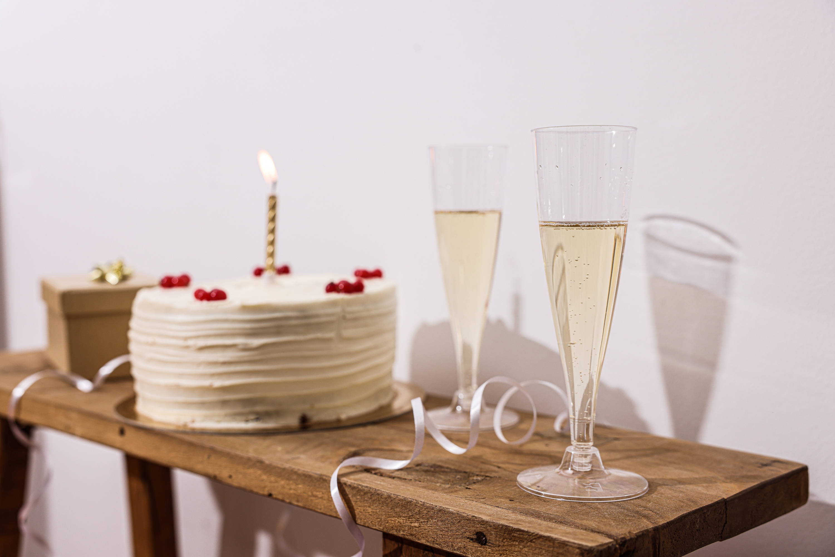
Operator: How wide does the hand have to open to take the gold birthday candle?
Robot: 7 millimetres
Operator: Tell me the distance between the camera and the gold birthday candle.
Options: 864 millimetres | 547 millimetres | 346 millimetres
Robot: 864 millimetres
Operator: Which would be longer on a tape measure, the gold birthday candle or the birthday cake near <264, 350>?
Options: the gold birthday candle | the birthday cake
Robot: the birthday cake
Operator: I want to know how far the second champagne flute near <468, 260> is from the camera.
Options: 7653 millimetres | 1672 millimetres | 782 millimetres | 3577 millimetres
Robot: 782 millimetres
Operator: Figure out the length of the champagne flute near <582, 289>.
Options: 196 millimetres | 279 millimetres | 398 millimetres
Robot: 196 millimetres
